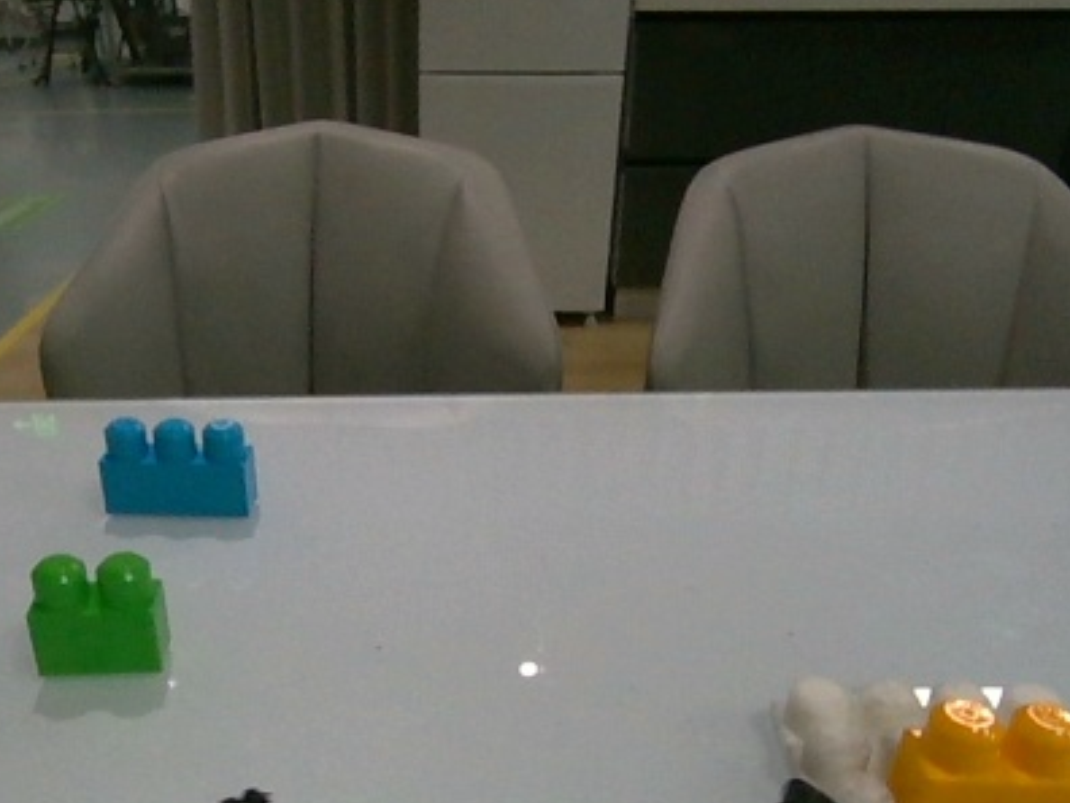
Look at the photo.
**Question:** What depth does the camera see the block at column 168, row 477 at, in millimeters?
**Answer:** 687 mm

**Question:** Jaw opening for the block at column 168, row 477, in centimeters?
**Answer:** 6.3 cm

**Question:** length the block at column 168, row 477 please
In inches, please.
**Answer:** 3.8 in

